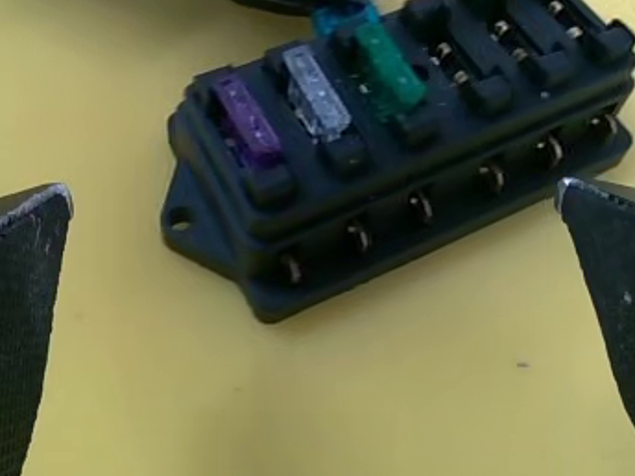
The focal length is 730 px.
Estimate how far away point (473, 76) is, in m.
0.151
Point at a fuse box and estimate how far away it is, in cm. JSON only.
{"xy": [351, 152], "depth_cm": 13.7}
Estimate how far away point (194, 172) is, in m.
0.155
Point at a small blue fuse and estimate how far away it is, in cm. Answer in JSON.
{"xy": [322, 115], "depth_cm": 14.1}
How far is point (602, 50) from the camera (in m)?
0.151
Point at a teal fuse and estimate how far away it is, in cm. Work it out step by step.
Position in the image: (395, 89)
Opposite edges: (355, 33), (409, 110)
Span in the image = √((409 - 355)² + (110 - 33)²) = 94 px
Physical span ≈ 1.9 cm
Distance from the camera = focal length · physical span / span in the image = 730 · 1.9 / 94 = 14.8 cm
